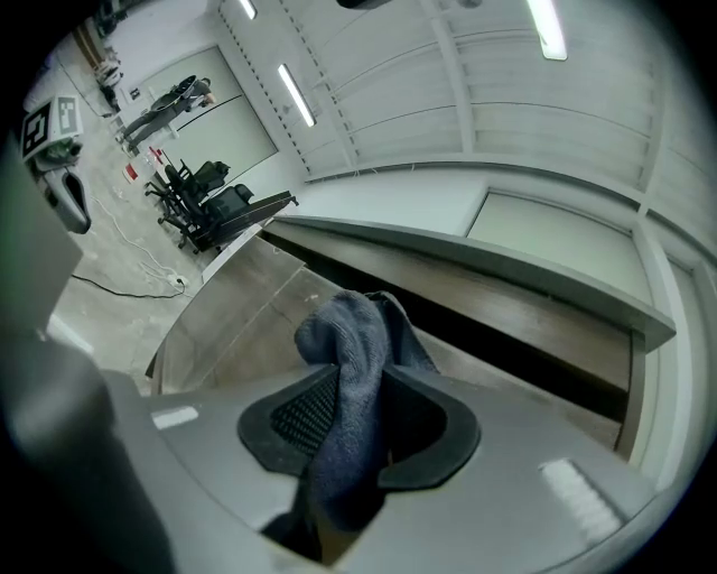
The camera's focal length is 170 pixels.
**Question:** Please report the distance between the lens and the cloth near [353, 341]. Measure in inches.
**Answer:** 3.9 in

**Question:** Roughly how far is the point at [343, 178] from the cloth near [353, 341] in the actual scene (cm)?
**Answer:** 318.1 cm

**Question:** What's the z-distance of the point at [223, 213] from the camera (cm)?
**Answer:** 154.3 cm

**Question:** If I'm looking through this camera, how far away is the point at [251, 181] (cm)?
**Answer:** 279.1 cm

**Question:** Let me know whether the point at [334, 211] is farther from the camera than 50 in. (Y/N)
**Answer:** Y

